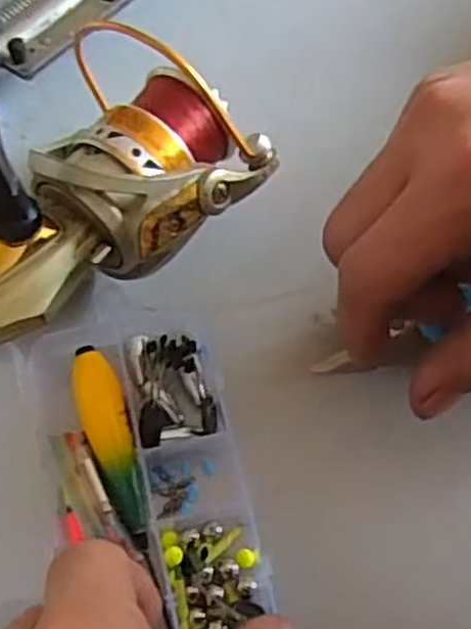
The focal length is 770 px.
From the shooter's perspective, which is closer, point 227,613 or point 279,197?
point 227,613

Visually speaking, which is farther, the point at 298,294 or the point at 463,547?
the point at 298,294

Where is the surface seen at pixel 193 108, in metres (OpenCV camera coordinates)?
(-0.016, -0.076, 0.281)

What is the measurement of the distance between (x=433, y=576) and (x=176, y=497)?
9.3cm

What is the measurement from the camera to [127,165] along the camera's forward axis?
0.264 metres

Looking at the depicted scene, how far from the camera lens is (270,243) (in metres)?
0.315

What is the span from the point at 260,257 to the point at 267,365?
0.152 ft

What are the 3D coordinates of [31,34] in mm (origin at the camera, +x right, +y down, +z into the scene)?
(-89, -122, 329)

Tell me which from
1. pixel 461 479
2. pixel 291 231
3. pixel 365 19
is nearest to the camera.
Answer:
pixel 461 479

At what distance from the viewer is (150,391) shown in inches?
10.88

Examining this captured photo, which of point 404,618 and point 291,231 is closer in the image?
point 404,618

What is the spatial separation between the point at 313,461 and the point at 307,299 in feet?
0.214

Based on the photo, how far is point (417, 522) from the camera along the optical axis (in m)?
0.278

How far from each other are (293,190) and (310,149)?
0.023m

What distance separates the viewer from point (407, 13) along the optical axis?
357 mm

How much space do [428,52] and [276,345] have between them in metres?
0.154

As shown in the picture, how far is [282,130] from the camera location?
339 millimetres

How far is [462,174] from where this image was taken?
0.202m

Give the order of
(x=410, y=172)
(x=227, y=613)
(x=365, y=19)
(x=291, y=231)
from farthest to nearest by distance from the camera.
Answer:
(x=365, y=19)
(x=291, y=231)
(x=227, y=613)
(x=410, y=172)

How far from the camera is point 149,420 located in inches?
10.78

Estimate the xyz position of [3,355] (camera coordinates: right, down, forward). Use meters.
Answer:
(-0.082, 0.014, 0.267)

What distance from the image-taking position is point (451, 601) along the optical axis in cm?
26.7
